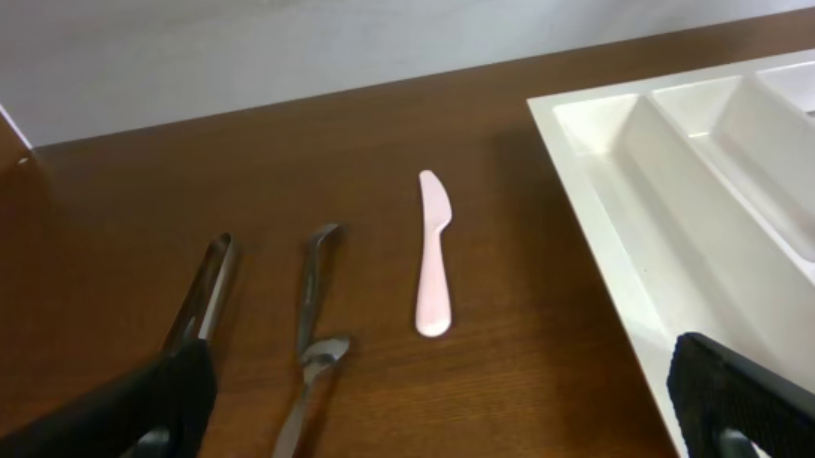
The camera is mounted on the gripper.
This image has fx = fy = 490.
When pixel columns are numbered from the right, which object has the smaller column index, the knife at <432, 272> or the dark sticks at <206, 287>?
the knife
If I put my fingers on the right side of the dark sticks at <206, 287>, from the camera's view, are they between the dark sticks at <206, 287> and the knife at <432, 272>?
yes
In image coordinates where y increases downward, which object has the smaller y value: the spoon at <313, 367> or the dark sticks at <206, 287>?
the dark sticks
